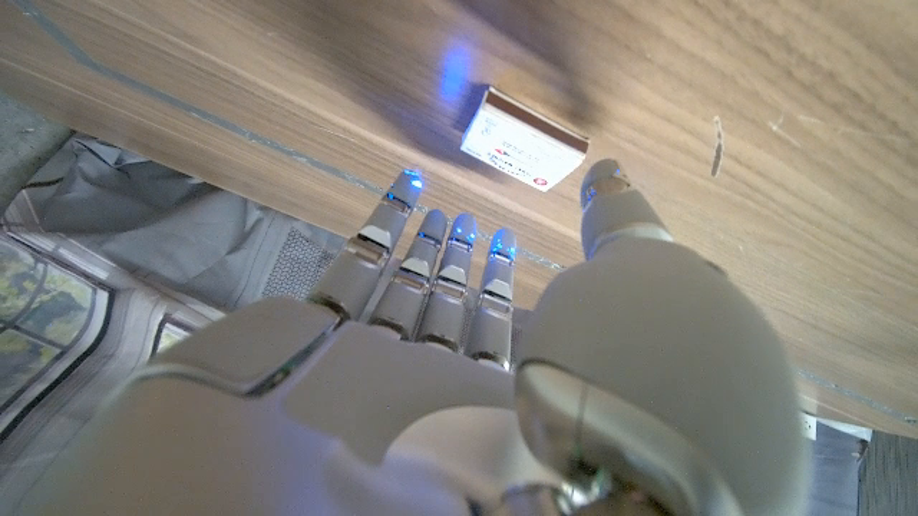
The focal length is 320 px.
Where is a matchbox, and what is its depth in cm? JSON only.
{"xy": [524, 139], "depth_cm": 14.9}
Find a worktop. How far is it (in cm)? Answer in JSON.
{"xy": [746, 215], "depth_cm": 17.1}
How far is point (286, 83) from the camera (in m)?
0.190
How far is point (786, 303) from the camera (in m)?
0.251
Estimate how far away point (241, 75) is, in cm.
19.6
